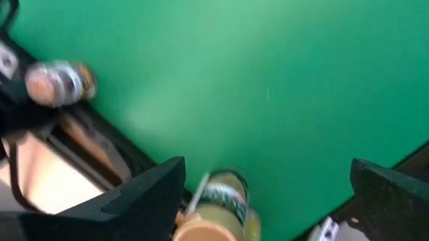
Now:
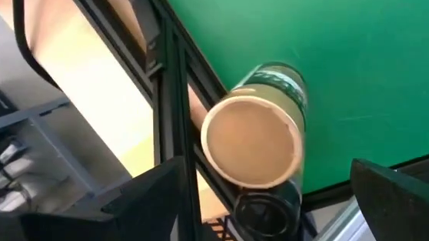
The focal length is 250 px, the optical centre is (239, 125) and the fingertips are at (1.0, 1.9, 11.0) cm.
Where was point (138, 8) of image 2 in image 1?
[110, 154]
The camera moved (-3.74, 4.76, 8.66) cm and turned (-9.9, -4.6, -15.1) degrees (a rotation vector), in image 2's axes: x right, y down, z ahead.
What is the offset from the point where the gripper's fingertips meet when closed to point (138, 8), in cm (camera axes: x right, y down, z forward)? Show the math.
In image 1: (110, 154)
Lens distortion: small
With the camera's turn undone = (110, 154) rotated by (9.9, 4.6, 15.1) degrees = (136, 80)
Shift in y = 80 − 8 = 72 px
Pixels from centre = 80 − 125 = -45 px
Depth = (focal length × move down − pixels from centre × move ahead) / shift = (250 × 4.76 − (-45) × 8.66) / 72 = (1190 − (-389.7)) / 72 = 1579.7 / 72 = 21.9 cm
Right of the camera ≈ -8.9 cm
Down from the camera ≈ -10.4 cm
Offset = (right, down, depth) − fingertips = (-8.9, -10.4, 21.9) − (1.0, 1.9, 11.0) = (-9.9, -12.3, 10.9) cm
If I closed now, would that point be between the fingertips? no
